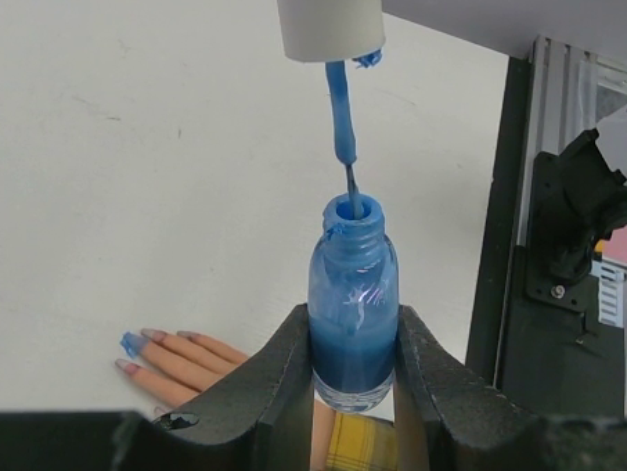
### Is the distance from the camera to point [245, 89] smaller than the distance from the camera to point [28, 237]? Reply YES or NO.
NO

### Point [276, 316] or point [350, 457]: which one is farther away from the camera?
Of point [276, 316] and point [350, 457], the one with the larger depth is point [276, 316].

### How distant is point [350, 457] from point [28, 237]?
The actual distance between point [28, 237] and point [350, 457] is close to 350mm.

